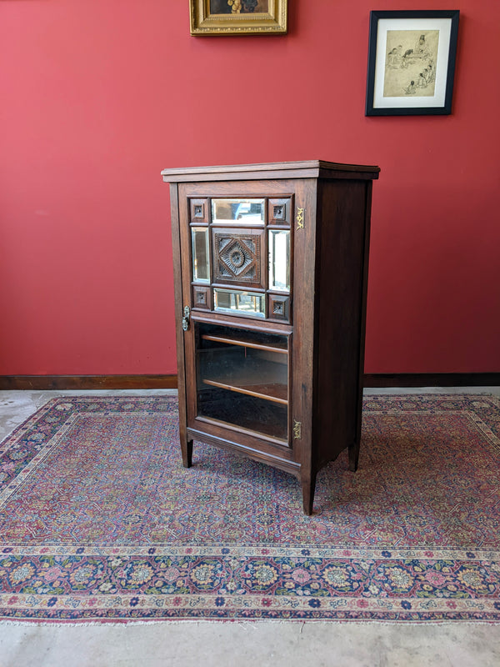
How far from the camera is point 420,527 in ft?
6.60

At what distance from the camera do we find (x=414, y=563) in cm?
182

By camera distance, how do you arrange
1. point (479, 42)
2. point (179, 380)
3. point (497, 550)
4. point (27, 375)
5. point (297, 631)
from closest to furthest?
1. point (297, 631)
2. point (497, 550)
3. point (179, 380)
4. point (479, 42)
5. point (27, 375)

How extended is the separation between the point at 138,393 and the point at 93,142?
5.04ft

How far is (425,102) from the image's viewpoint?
2992 mm

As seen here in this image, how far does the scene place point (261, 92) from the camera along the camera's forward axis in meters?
3.02

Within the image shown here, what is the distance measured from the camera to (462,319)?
3.28 m

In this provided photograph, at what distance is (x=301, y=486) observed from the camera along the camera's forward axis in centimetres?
229

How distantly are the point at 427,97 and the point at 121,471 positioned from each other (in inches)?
102

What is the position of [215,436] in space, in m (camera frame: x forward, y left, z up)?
(2.33, 0.15, -0.45)

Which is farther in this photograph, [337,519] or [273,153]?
[273,153]

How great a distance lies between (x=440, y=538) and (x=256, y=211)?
138cm

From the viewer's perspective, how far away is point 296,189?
6.10 ft

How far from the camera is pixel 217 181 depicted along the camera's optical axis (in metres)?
2.04

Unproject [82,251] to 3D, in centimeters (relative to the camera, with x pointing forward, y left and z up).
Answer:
(328, 103, 51)

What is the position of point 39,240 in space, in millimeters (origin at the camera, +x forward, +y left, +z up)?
(3281, 1296, 572)

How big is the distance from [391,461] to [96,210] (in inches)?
86.7

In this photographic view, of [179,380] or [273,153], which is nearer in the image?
[179,380]

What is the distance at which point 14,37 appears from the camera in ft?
9.88

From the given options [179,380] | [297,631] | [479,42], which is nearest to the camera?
[297,631]

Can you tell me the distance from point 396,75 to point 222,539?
102 inches

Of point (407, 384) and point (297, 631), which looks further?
point (407, 384)

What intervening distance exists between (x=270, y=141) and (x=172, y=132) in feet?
1.88
